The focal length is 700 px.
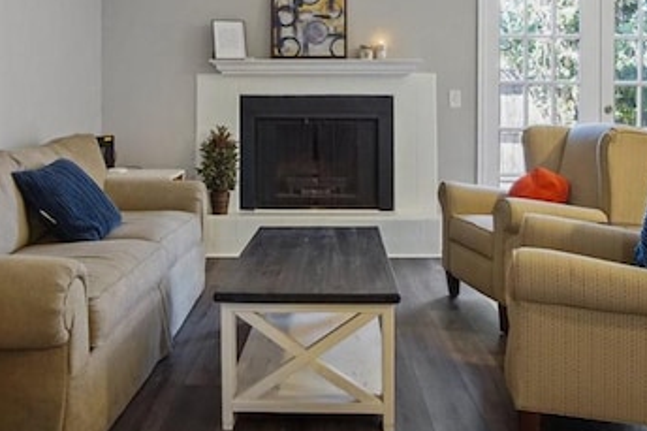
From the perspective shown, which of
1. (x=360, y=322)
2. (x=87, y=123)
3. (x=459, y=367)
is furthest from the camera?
(x=87, y=123)

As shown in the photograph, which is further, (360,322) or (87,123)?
(87,123)

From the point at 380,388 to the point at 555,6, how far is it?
12.6ft

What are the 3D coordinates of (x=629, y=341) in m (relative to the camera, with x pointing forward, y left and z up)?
(2.14, -0.91, -0.37)

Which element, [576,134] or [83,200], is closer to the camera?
[83,200]

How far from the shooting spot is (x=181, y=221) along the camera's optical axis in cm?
368

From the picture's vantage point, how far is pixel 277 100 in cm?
522

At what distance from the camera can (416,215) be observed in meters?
5.27

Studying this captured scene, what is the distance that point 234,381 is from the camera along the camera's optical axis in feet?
8.09

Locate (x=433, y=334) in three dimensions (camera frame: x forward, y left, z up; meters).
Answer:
(3.50, -0.54, -0.57)

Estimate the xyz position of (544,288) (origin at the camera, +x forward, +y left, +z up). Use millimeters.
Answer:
(2138, -664, -217)

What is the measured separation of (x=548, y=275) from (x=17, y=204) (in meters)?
2.24

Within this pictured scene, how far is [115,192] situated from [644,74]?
4.04 metres

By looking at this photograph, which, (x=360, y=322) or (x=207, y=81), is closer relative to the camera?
(x=360, y=322)

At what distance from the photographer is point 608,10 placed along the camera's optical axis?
17.4 feet

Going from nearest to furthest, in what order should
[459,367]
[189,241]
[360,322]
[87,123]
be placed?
1. [360,322]
2. [459,367]
3. [189,241]
4. [87,123]

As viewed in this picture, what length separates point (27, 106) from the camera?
13.4 feet

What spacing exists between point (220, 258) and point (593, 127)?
2704mm

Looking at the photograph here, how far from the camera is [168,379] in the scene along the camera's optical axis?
2930 millimetres

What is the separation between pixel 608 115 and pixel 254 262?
146 inches

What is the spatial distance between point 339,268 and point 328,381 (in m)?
0.42

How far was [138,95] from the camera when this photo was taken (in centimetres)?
532

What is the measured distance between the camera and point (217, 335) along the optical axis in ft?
11.4
